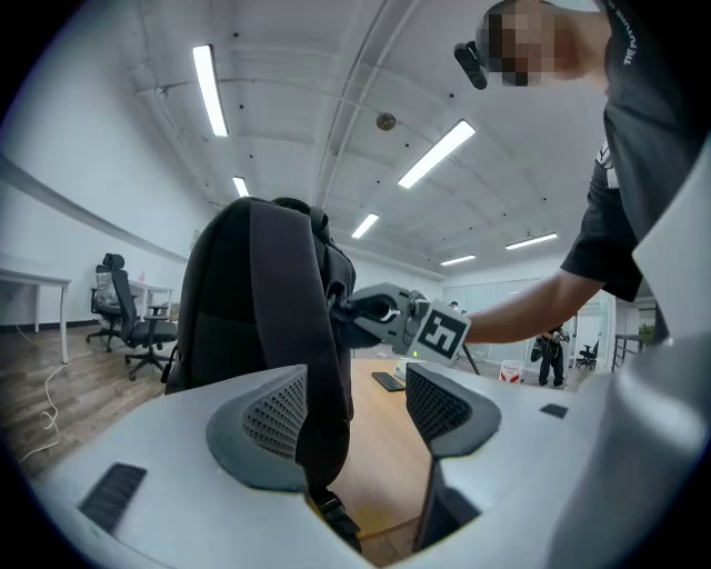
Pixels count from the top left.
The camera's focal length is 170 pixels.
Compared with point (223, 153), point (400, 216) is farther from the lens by 2.09 m.
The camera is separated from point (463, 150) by 1.98 m.
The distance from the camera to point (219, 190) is 3.14 m.
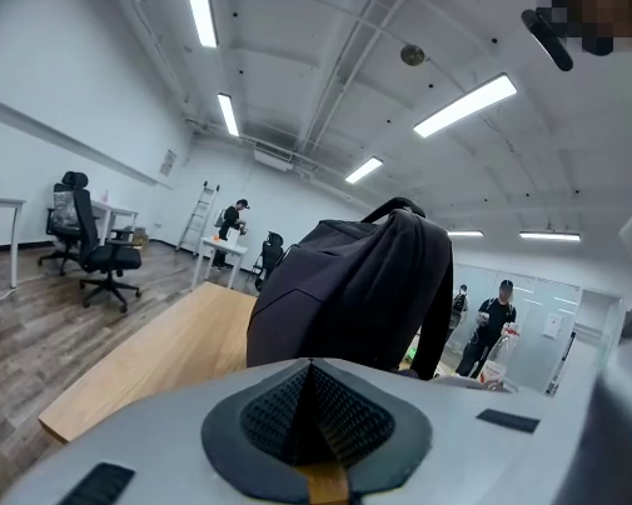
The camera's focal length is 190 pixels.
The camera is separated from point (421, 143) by 3.00 m.
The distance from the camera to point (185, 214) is 4.05 m.
